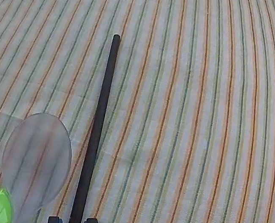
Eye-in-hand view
Point (167, 197) lies at roughly five inches from the camera.
Point (161, 20) lies at roughly seven inches from the camera.
Point (167, 187) lies at roughly five inches from the camera.
Point (266, 26) lies at roughly seven inches from the camera.
Point (154, 56) lies at roughly six inches from the camera.
Point (158, 174) lies at roughly five inches from the camera.
Point (183, 2) has a depth from the camera of seven inches.
The actual distance between point (158, 174) and point (161, 20) is close to four inches.
